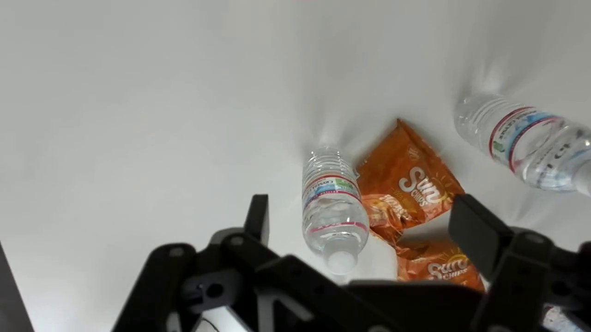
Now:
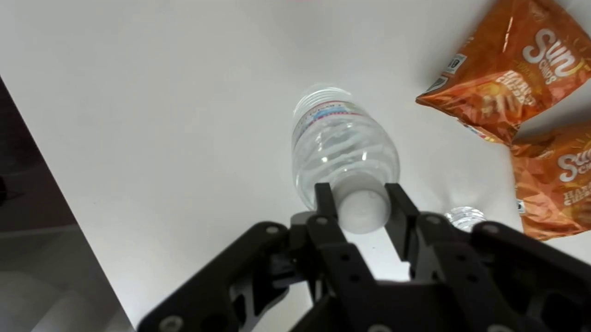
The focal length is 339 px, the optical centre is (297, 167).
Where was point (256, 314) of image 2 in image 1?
on the gripper
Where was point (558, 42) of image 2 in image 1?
[426, 179]
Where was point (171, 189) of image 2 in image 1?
[101, 238]
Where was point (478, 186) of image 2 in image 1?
[370, 273]
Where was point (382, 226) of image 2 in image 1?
moved
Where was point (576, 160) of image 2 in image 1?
[442, 269]
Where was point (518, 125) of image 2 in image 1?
[401, 231]
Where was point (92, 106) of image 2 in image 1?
[37, 159]
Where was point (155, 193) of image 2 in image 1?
[85, 239]
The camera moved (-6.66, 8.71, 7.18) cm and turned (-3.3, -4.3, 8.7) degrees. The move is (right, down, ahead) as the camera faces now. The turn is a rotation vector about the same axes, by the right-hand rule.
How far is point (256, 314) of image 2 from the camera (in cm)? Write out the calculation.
In image 1: it moves with the camera, so can't triangulate
Depth ≈ 10.9 cm
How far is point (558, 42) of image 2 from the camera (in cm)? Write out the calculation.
In image 1: (426, 179)
Lens distortion: small
Without the rotation = (426, 179) rotated by (3.3, 4.3, -8.7) degrees = (455, 137)
Shift in x = 455 - 558 = -103 px
Pixels from centre = 455 - 297 = 158 px
Depth = (focal length × move right - pixels from centre × move ahead) / shift = (339 × (-6.66) - 158 × 7.18) / (-103) = (-2257.74 - 1134.44) / (-103) = -3392.18 / (-103) = 32.9 cm
